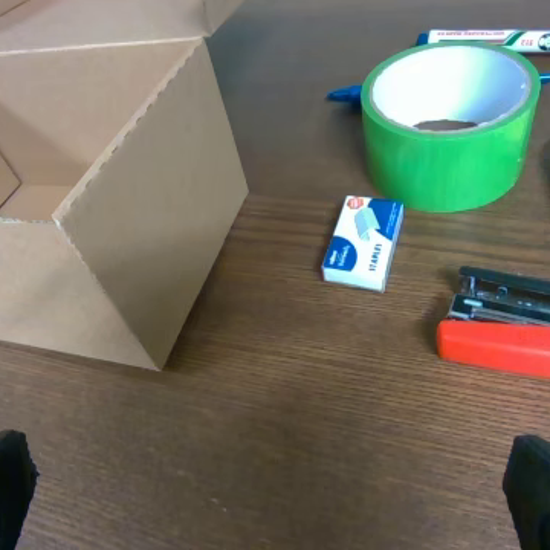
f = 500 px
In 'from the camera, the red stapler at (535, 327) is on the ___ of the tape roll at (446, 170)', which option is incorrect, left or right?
left
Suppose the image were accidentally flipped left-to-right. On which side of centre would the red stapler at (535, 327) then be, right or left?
left
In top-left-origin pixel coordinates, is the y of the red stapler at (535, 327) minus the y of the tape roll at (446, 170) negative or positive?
positive
